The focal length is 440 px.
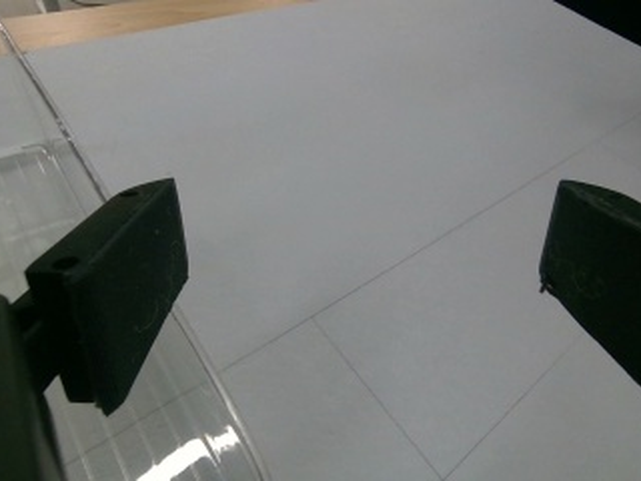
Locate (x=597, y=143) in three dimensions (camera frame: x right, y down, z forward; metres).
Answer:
(0.236, -0.083, 0.359)

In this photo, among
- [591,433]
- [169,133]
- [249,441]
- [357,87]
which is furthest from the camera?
[357,87]

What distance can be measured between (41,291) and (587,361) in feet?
0.803

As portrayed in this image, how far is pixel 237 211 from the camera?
25.1cm

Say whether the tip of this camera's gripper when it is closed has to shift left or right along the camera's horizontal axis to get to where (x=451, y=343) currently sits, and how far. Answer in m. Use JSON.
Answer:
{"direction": "right", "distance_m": 0.057}

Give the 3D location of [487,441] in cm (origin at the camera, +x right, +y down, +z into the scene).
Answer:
(7.4, 8.8, 18.7)

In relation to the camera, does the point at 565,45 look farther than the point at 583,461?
Yes

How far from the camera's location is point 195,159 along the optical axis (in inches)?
10.78

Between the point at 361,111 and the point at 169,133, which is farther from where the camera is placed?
the point at 361,111

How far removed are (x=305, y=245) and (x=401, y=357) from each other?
7.9cm

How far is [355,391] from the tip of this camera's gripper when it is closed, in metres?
0.112

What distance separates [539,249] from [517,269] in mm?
27

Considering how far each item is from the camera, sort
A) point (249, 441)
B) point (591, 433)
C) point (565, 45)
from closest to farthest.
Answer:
point (249, 441)
point (591, 433)
point (565, 45)

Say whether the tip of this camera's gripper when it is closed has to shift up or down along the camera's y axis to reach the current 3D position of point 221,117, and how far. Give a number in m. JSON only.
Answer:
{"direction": "up", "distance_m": 0.082}

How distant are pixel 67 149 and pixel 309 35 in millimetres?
244

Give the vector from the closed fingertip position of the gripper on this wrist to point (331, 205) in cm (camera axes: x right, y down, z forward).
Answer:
(-0.2, -1.7, 15.8)

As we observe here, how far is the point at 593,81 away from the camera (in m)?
0.434

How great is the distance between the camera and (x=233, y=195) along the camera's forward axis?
0.846 feet

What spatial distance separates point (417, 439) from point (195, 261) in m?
0.135

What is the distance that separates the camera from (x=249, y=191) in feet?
0.860

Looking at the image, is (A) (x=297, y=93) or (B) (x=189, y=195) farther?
(A) (x=297, y=93)

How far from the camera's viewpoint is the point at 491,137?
1.113 ft

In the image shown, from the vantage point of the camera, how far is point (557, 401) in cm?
20.4

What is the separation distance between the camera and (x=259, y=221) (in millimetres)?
248

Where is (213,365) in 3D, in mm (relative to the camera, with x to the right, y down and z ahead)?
(-47, 55, 191)

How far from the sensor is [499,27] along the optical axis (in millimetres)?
486

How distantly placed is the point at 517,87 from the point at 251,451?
0.386 m
